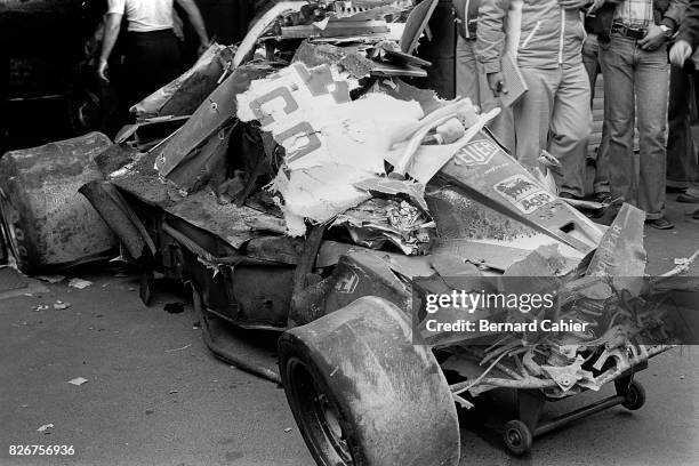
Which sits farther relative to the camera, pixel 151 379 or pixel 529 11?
pixel 529 11

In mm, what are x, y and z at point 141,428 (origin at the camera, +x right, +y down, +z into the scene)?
(-960, 902, 4121)

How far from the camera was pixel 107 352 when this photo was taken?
5070 millimetres

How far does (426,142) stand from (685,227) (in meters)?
3.56

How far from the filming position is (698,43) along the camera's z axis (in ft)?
22.7

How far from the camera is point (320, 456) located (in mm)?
3471

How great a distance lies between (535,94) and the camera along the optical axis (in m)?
6.45

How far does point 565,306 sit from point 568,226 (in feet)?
2.36

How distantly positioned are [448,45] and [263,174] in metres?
4.29

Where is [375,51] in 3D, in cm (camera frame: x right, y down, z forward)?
(14, -96, 472)

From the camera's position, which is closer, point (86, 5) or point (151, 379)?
point (151, 379)

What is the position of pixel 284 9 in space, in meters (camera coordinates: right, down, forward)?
(-0.39, -1.34, 5.37)

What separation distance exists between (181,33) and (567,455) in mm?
5831

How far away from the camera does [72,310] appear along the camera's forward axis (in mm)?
5805

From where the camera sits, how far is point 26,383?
4.70 m

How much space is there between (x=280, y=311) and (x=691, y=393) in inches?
79.8

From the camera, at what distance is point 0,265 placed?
21.9 ft

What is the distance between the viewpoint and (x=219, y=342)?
5.06 m

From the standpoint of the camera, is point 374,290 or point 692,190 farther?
point 692,190

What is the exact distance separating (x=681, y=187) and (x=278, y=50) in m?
4.63

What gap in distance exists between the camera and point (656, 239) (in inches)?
264

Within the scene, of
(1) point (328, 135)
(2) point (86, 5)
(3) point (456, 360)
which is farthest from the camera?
(2) point (86, 5)

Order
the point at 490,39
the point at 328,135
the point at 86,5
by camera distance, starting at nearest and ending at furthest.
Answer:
the point at 328,135
the point at 490,39
the point at 86,5
